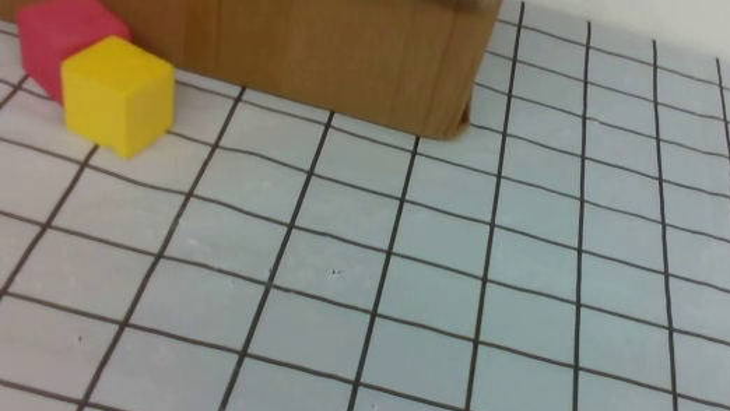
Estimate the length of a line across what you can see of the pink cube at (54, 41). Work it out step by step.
Real size ~ 4.5 cm
Edge pixels: (25, 68), (98, 3)
Apparent size = sqrt((98 - 25)**2 + (68 - 3)**2) = 98 px
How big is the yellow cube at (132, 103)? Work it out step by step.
Real size ~ 5.4 cm
Edge pixels: (61, 67), (172, 123)
Apparent size = sqrt((172 - 61)**2 + (123 - 67)**2) = 124 px
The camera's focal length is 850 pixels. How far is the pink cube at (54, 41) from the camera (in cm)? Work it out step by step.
Distance from the camera = focal length * real size / apparent size = 850 * 4.5 / 98 = 39.0 cm
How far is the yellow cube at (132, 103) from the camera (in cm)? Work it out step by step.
Distance from the camera = focal length * real size / apparent size = 850 * 5.4 / 124 = 37.0 cm
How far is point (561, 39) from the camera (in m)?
0.555
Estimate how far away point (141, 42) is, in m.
0.425
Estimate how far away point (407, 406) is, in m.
0.348
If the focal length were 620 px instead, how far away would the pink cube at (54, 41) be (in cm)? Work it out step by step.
Distance from the camera = focal length * real size / apparent size = 620 * 4.5 / 98 = 28.5 cm
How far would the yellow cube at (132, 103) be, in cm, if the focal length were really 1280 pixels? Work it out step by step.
Distance from the camera = focal length * real size / apparent size = 1280 * 5.4 / 124 = 55.7 cm
